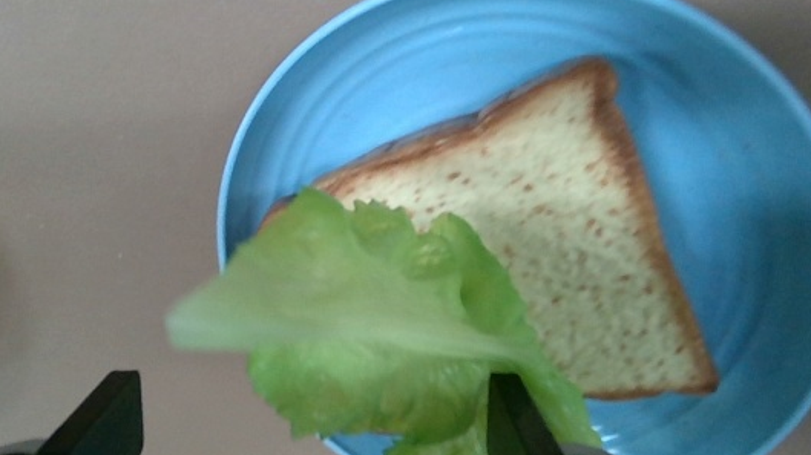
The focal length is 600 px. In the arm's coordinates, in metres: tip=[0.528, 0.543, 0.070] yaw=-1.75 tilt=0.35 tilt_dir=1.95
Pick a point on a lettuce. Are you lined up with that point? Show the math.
Lettuce: at (374, 325)
Going straight down, the gripper lands at: (320, 389)
Offset right in the picture ≈ 0.019 m
Offset up in the picture ≈ 0.029 m
Picture right, in the arm's axes = (cos(yaw), sin(yaw)) = (cos(-1.75), sin(-1.75)) = (-0.178, -0.984)
Picture up, in the arm's axes = (-sin(yaw), cos(yaw)) = (0.984, -0.178)
Move = offset right × picture right + offset up × picture up = 0.019 × (-0.178, -0.984) + 0.029 × (0.984, -0.178) = (0.025, -0.024) m
New position = tip + move = (0.528, 0.543) + (0.025, -0.024) = (0.553, 0.519) m
Distance to move = √(0.025² + (-0.024)²) = 0.035 m
Lined up (within 0.02 m)? 0.035 ≥ 0.02, so no
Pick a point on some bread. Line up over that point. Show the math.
Bread: at (541, 170)
Going straight down, the gripper lands at: (320, 389)
Offset right in the picture ≈ 0.055 m
Offset up in the picture ≈ 0.052 m
Picture right, in the arm's axes = (cos(yaw), sin(yaw)) = (cos(-1.75), sin(-1.75)) = (-0.178, -0.984)
Picture up, in the arm's axes = (-sin(yaw), cos(yaw)) = (0.984, -0.178)
Move = offset right × picture right + offset up × picture up = 0.055 × (-0.178, -0.984) + 0.052 × (0.984, -0.178) = (0.041, -0.063) m
New position = tip + move = (0.528, 0.543) + (0.041, -0.063) = (0.569, 0.480) m
Distance to move = √(0.041² + (-0.063)²) = 0.075 m
Lined up to begin with (within 0.02 m)? 0.075 ≥ 0.02, so no
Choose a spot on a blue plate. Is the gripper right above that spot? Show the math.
Blue plate: at (745, 178)
Going straight down, the gripper lands at: (320, 389)
Offset right in the picture ≈ 0.114 m
Offset up in the picture ≈ 0.050 m
Picture right, in the arm's axes = (cos(yaw), sin(yaw)) = (cos(-1.75), sin(-1.75)) = (-0.178, -0.984)
Picture up, in the arm's axes = (-sin(yaw), cos(yaw)) = (0.984, -0.178)
Move = offset right × picture right + offset up × picture up = 0.114 × (-0.178, -0.984) + 0.050 × (0.984, -0.178) = (0.029, -0.121) m
New position = tip + move = (0.528, 0.543) + (0.029, -0.121) = (0.557, 0.422) m
Distance to move = √(0.029² + (-0.121)²) = 0.124 m
Lined up (within 0.02 m)? 0.124 ≥ 0.02, so no
